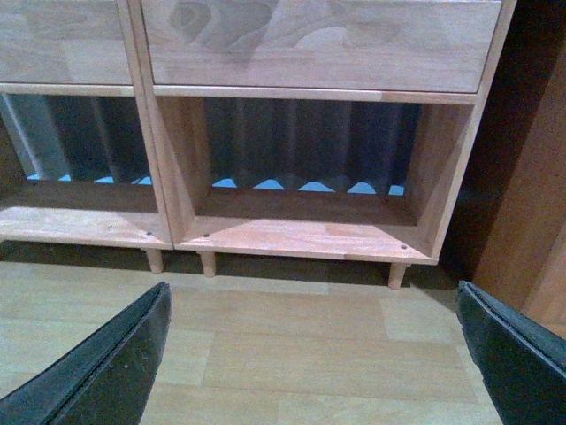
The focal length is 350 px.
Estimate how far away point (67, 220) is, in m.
0.892
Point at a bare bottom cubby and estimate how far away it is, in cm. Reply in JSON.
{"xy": [400, 230], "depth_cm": 86.5}
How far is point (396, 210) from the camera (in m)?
0.939
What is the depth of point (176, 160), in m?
0.755
